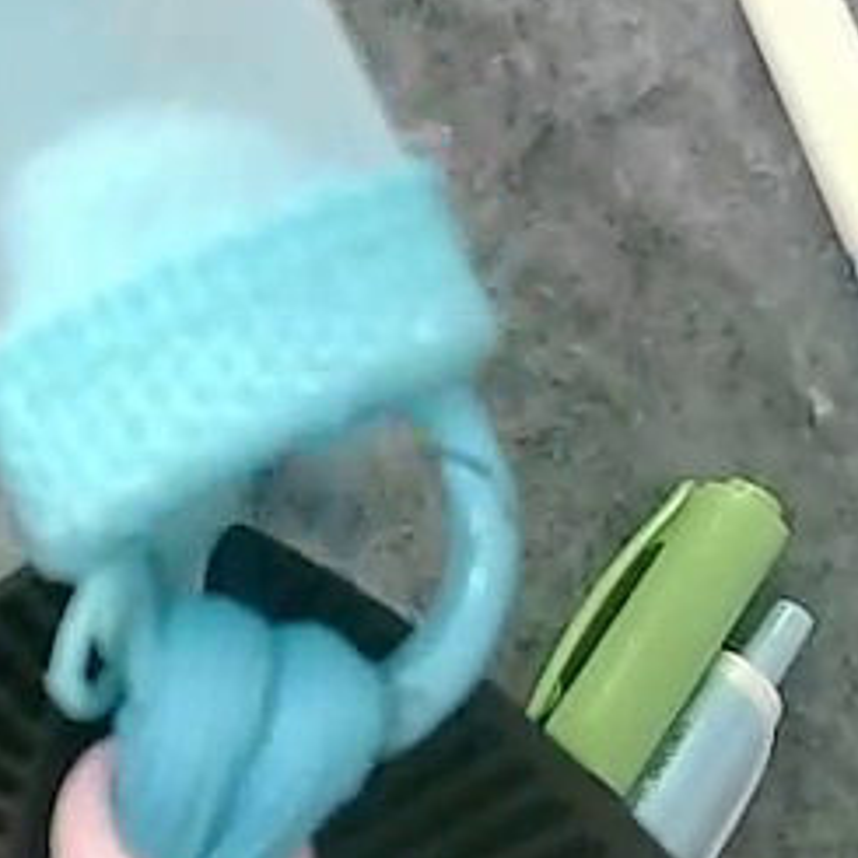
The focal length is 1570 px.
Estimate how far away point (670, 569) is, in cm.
18.8
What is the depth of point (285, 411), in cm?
9.4
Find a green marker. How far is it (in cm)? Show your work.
Location: (667, 604)
Edge pixels: (596, 580), (711, 653)
Size in pixels = sqrt((711 - 596)^2 + (653 - 580)^2) = 136 px
Physical size ≈ 1.6 cm
Depth = focal length * physical size / size in pixels = 1570 * 1.6 / 136 = 18.5 cm
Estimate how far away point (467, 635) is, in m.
0.104
